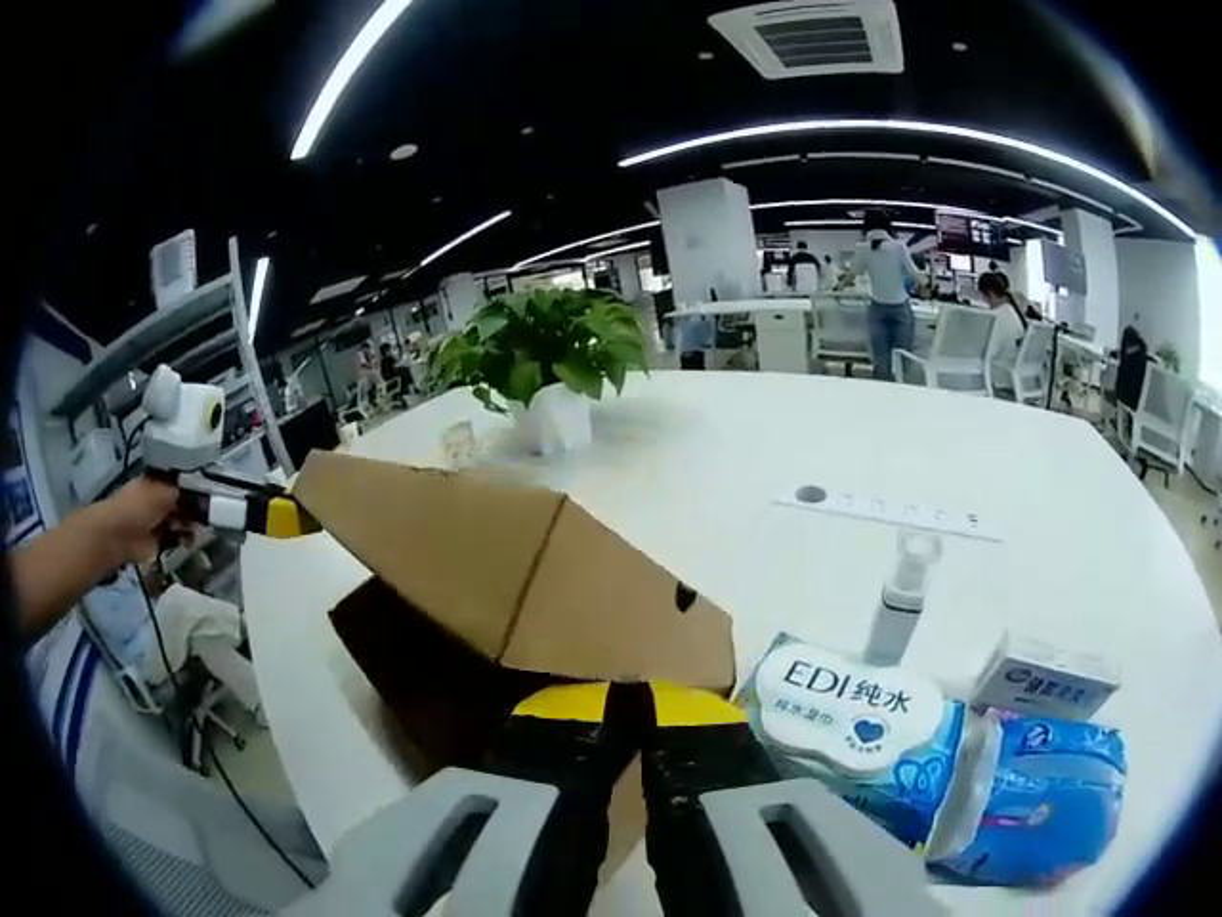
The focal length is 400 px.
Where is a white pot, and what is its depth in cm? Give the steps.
Pixel: (554, 425)
Opposite edges: (520, 431), (588, 408)
Size in the image = √((588 - 520)² + (431 - 408)²) = 72 px
Real size ≈ 13.3 cm
Depth = focal length · real size / size in the image = 400 · 13.3 / 72 = 73.9 cm
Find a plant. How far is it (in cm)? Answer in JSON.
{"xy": [527, 342], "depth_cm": 59.3}
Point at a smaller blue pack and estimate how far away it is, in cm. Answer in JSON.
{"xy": [850, 725], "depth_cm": 15.3}
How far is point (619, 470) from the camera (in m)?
0.614
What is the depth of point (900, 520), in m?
0.380
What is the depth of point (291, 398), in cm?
429.4
